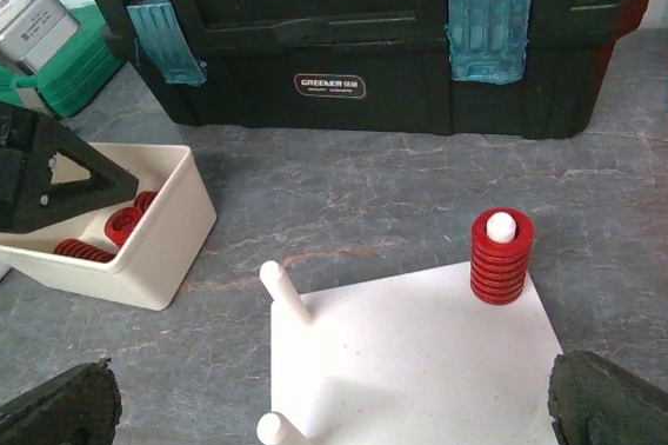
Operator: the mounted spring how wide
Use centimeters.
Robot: 2.8
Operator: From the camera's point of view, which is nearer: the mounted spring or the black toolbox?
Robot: mounted spring
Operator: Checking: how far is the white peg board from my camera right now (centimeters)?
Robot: 22.6
